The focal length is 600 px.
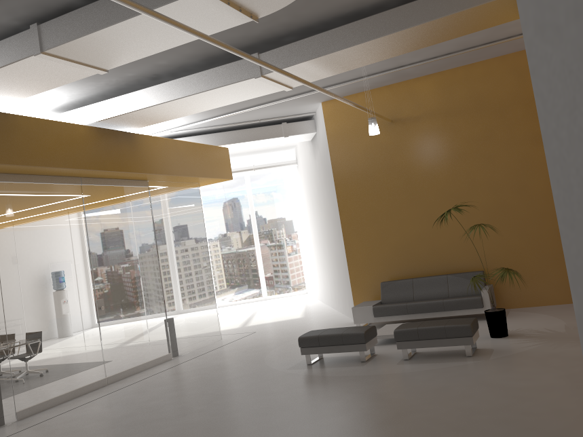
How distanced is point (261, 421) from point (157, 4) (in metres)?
4.23

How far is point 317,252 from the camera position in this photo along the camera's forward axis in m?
16.2

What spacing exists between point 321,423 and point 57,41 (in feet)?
15.2

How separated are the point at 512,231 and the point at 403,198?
2034 millimetres

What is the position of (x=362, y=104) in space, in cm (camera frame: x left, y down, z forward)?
(-141, -227, 1195)

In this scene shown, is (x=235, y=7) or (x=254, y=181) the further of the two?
(x=254, y=181)

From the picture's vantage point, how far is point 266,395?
7.24 m

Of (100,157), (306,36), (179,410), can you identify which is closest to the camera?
(179,410)

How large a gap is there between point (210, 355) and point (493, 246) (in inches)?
214

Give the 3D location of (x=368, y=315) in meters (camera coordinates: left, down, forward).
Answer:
(-1.39, 1.74, 10.94)

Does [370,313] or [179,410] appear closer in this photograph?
[179,410]

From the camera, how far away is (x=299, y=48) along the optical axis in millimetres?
7747

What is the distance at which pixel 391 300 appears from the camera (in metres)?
11.3

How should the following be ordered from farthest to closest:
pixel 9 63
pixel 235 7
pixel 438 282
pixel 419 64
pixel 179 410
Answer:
pixel 438 282 > pixel 419 64 > pixel 179 410 > pixel 9 63 > pixel 235 7

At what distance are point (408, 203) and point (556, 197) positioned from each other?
753 centimetres

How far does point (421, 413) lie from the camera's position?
5700 mm

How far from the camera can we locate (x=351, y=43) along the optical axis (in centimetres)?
746

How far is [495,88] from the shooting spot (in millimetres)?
10937

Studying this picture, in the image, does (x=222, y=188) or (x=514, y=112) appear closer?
(x=514, y=112)

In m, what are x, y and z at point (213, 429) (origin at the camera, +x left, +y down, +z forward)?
(0.79, 2.14, 6.13)

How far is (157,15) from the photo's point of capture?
491cm

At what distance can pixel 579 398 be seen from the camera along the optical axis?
5.49m

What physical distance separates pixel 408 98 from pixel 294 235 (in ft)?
30.7
